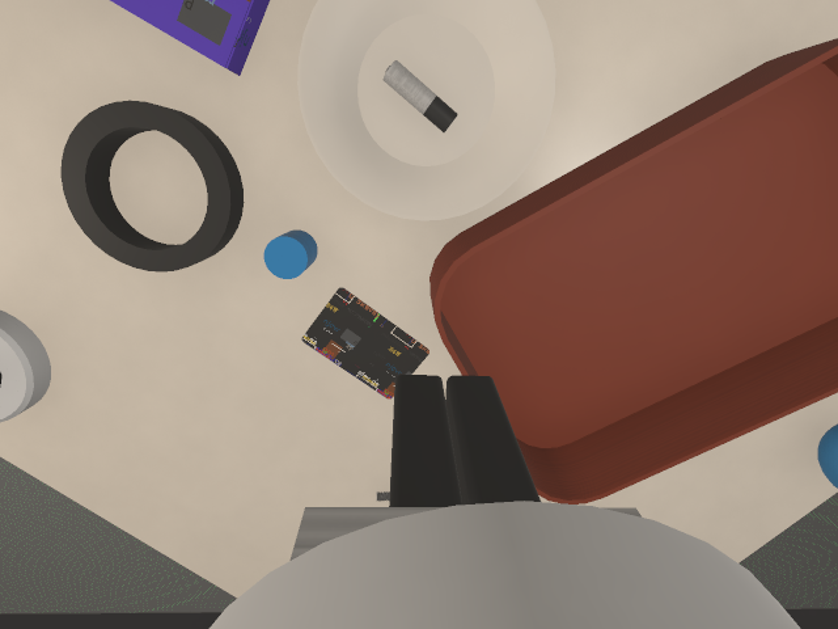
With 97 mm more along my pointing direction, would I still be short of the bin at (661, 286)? yes
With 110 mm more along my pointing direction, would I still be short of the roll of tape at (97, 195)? yes
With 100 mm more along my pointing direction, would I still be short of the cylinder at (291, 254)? yes
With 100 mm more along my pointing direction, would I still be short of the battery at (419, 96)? yes
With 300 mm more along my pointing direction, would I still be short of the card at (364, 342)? no
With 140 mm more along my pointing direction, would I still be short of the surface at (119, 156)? yes
